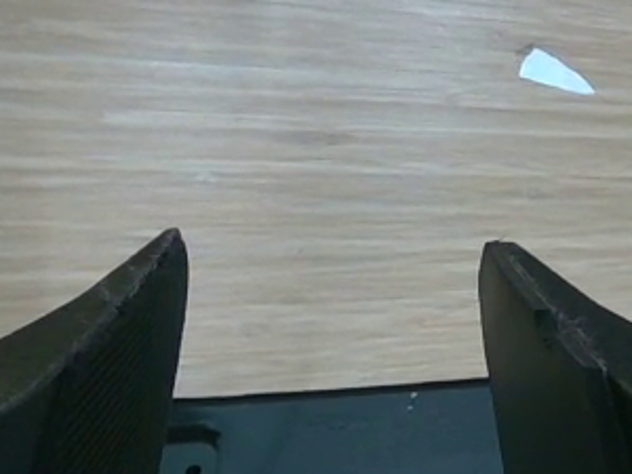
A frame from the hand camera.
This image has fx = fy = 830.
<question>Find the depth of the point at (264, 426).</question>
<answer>35.5 cm</answer>
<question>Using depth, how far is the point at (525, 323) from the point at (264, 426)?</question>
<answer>25.6 cm</answer>
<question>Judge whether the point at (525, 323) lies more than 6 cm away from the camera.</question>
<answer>yes</answer>
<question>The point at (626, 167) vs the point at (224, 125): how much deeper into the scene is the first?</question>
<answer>5.3 cm</answer>
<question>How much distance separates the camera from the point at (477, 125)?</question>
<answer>31.0 cm</answer>
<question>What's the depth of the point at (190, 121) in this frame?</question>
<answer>28.2 cm</answer>
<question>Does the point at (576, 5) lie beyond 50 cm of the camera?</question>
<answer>no</answer>
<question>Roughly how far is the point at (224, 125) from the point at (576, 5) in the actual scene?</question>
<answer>13.7 cm</answer>
